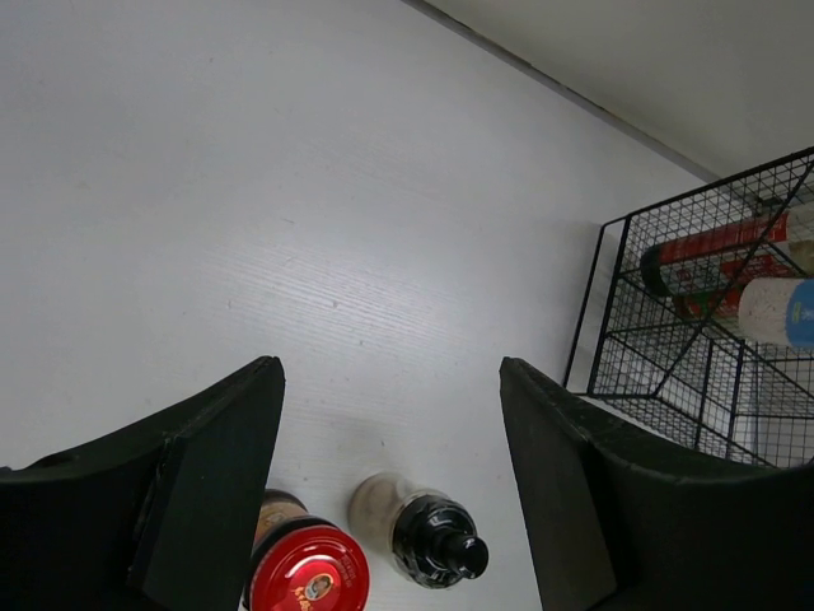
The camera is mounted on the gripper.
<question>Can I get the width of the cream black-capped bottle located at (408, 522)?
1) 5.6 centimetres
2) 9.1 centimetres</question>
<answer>1</answer>
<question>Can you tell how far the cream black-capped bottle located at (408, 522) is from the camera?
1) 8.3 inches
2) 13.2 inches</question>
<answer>2</answer>
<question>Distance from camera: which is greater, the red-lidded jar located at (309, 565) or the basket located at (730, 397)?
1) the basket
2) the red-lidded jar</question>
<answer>1</answer>
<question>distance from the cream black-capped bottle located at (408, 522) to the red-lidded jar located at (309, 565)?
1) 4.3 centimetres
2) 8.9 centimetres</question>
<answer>2</answer>
